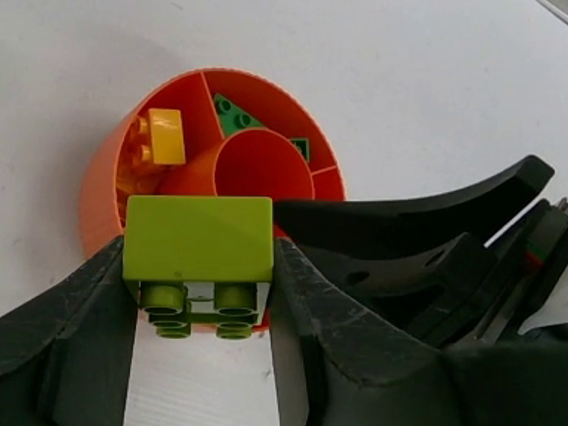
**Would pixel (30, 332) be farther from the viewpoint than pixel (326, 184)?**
no

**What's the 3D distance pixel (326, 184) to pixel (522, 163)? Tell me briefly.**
Looks like 167 millimetres.

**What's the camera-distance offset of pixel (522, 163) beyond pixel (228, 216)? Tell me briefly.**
Something like 88 millimetres.

